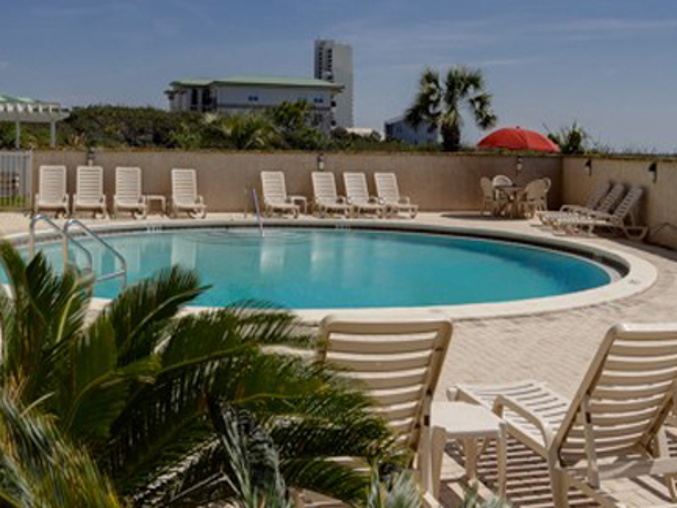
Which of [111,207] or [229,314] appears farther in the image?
[111,207]

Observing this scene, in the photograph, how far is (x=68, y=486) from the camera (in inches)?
96.1

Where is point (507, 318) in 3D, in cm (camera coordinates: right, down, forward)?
(200, 76, 1060)

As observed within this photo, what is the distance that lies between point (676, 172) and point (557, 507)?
1496 cm

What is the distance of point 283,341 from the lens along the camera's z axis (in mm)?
3880

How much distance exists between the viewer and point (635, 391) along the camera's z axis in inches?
191

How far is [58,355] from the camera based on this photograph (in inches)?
162

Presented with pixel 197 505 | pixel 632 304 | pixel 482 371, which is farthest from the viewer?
pixel 632 304

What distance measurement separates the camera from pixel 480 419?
17.2 feet

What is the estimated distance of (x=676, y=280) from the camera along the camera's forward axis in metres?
14.0

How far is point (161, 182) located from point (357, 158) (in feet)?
17.2

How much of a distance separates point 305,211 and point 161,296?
60.8 feet

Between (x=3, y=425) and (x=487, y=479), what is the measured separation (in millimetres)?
3521

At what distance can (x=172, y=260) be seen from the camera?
55.9 ft

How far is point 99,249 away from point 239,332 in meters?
14.9

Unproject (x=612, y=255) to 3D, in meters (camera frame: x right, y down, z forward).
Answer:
(4.99, 0.02, 16.39)

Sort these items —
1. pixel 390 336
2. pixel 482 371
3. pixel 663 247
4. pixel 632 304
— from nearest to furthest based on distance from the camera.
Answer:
pixel 390 336, pixel 482 371, pixel 632 304, pixel 663 247

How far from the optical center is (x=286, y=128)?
156 ft

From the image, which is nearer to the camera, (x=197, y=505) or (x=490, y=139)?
(x=197, y=505)

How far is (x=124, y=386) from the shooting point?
11.6 feet

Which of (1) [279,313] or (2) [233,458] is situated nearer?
(2) [233,458]

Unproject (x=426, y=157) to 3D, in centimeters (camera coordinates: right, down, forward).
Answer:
(238, -265, 2410)

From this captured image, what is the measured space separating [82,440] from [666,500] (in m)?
3.56
